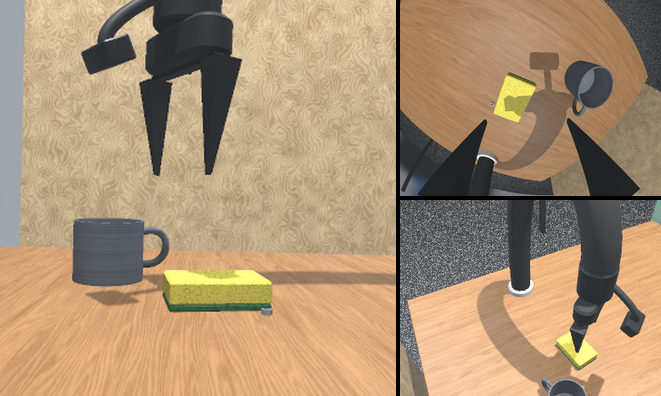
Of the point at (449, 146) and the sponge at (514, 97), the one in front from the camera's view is the sponge at (514, 97).
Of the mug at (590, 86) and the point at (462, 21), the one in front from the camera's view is the point at (462, 21).
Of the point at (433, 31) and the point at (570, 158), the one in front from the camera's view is the point at (433, 31).
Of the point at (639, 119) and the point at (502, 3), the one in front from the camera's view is the point at (502, 3).
